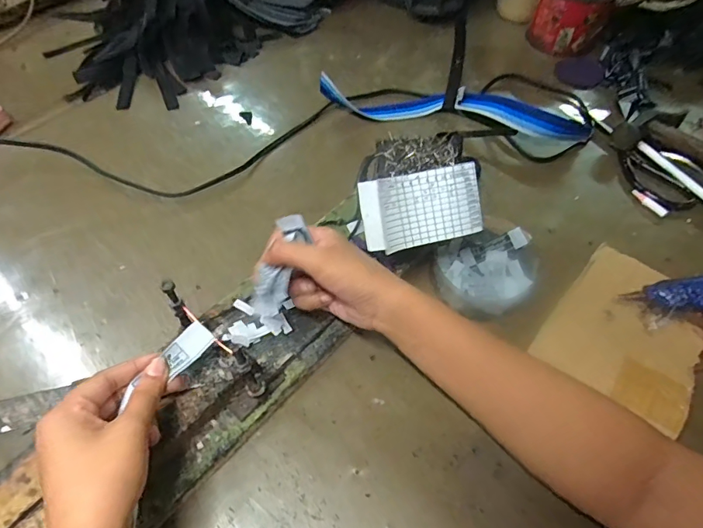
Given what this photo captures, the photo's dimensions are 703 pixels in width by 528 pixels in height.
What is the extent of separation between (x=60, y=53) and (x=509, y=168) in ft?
2.386

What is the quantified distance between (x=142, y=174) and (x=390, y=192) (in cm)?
33.2

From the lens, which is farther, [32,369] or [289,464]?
[32,369]

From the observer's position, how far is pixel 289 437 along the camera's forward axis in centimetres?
36.6

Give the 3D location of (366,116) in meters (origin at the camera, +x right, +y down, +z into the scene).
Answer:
(0.020, -0.197, 0.604)

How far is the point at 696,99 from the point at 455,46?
370 millimetres

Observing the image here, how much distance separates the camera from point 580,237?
498 millimetres

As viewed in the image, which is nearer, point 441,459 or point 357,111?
point 441,459

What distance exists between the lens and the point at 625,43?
691 millimetres

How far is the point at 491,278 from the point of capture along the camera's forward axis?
43.7 cm

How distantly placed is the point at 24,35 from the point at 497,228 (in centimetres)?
81.7

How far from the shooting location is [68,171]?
538 millimetres

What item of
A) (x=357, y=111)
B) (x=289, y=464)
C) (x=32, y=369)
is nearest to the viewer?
(x=289, y=464)

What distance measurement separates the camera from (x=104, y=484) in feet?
0.804

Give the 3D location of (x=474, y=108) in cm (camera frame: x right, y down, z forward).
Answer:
(16.0, -20.2, 58.4)

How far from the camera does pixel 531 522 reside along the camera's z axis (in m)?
0.325

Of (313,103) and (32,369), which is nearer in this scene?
(32,369)

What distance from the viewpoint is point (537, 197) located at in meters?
0.540

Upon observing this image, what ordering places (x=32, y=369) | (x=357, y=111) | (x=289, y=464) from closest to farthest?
(x=289, y=464), (x=32, y=369), (x=357, y=111)

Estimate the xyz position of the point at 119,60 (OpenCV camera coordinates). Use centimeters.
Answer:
(-33.5, -29.2, 64.8)

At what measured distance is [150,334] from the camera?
1.360 ft

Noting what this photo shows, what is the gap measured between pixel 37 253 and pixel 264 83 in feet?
1.223

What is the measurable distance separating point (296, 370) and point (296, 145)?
30.7 centimetres
